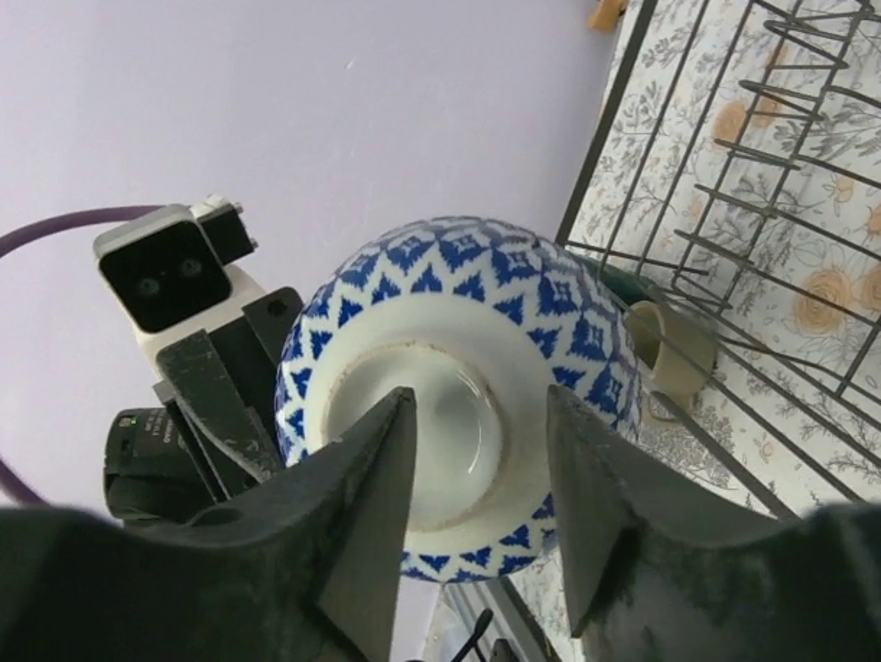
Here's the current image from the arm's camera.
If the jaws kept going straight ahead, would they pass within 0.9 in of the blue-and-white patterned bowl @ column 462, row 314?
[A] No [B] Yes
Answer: B
